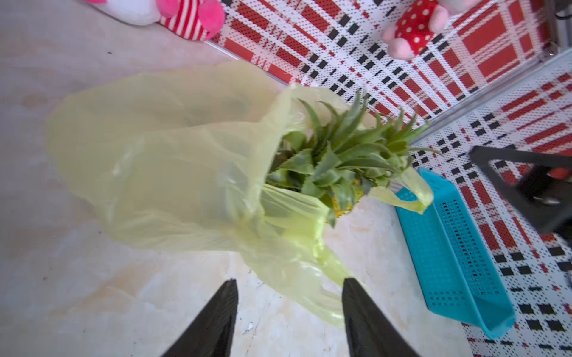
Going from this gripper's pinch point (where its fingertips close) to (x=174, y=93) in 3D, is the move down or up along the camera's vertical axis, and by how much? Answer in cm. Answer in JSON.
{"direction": "up", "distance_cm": 17.3}

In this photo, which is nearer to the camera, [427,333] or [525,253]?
[427,333]

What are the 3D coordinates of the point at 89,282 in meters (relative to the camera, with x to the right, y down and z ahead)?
(-0.183, 0.091, 0.184)

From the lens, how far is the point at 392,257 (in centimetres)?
47.7

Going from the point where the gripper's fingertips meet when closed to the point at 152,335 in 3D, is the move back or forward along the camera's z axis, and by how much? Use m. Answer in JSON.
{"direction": "forward", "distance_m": 0.098}

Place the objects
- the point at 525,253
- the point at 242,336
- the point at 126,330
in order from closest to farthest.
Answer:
the point at 126,330, the point at 242,336, the point at 525,253

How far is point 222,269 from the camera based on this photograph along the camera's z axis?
0.832ft

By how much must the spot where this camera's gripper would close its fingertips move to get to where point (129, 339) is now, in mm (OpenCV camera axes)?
(-147, 89, 89)

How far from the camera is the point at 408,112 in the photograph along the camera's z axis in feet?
2.29

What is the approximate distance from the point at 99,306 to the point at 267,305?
174 millimetres

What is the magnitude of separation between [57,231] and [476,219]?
884mm

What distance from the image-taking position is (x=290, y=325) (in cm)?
27.3

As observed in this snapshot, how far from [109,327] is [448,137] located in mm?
922

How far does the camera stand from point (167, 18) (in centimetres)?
31.9

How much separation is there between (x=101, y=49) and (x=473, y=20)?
0.72m

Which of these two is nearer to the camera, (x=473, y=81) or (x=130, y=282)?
(x=130, y=282)

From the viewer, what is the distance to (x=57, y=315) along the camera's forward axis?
0.545 ft

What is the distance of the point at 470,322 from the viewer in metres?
0.40

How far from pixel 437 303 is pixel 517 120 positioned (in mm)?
536

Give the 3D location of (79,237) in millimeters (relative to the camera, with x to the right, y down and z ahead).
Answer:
(-201, 55, 192)

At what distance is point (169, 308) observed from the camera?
209 mm

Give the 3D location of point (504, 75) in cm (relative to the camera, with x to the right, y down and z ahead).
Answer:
(62.5, -27.7, 58.2)

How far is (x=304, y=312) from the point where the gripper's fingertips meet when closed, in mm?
240

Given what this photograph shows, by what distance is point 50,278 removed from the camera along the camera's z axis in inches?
6.77

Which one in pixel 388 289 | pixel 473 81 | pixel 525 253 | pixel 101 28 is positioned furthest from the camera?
pixel 473 81

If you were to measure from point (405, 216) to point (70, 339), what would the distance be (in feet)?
2.07

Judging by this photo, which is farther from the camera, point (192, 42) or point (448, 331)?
point (448, 331)
